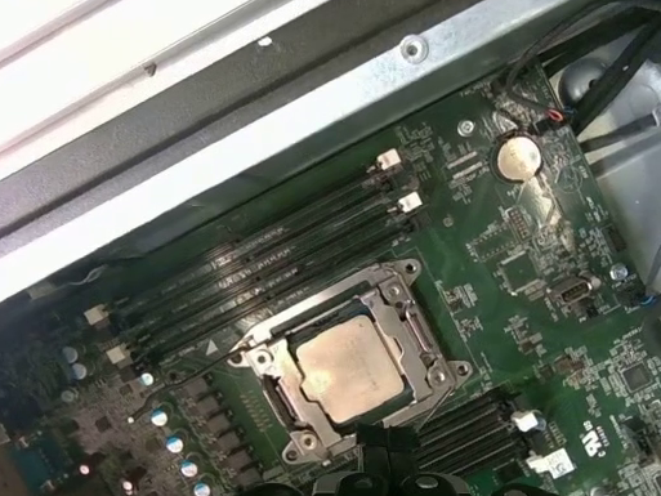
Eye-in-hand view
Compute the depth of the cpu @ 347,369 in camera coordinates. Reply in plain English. Somewhere near 242 millimeters.
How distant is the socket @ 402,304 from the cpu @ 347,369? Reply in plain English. I get 40 millimeters.
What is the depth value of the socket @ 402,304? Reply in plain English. Somewhere near 242 millimeters.
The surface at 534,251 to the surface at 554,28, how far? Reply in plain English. approx 100 millimeters
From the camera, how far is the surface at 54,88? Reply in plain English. Roughly 267 millimeters from the viewpoint.
